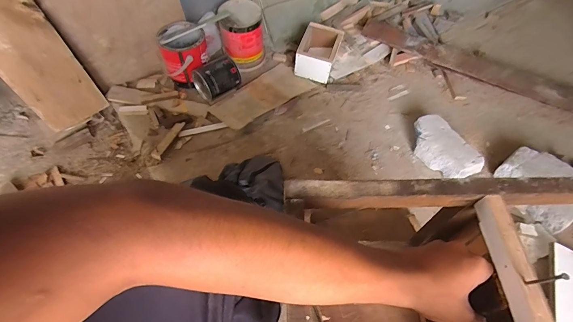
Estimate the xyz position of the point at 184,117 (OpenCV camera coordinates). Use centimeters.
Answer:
(-32.0, -13.6, 97.3)

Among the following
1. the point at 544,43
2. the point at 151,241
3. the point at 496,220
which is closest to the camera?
the point at 151,241

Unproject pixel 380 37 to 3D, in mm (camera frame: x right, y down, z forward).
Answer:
(361, -474, 1193)

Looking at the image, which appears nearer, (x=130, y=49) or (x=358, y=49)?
(x=130, y=49)

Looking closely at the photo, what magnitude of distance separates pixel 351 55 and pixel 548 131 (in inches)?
27.68

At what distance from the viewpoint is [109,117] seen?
100.9 centimetres

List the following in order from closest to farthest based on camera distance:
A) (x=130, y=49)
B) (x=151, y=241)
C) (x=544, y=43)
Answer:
(x=151, y=241) → (x=130, y=49) → (x=544, y=43)

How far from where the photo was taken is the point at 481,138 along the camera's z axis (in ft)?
3.23

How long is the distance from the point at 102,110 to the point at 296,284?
1038 millimetres

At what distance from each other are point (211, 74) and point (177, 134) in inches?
8.56

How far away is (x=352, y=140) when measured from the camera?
97.5cm

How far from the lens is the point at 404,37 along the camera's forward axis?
117.6 cm

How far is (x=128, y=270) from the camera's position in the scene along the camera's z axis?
6.86 inches

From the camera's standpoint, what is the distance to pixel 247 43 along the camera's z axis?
1.09 meters

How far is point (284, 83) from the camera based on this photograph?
3.547ft

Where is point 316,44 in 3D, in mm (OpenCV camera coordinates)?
(108, -421, 1124)

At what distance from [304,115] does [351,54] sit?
0.36m

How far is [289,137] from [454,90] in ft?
2.05

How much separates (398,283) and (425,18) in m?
1.35

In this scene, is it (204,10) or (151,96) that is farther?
(204,10)

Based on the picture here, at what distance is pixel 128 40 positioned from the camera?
1.01 metres

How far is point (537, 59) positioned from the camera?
125.5cm
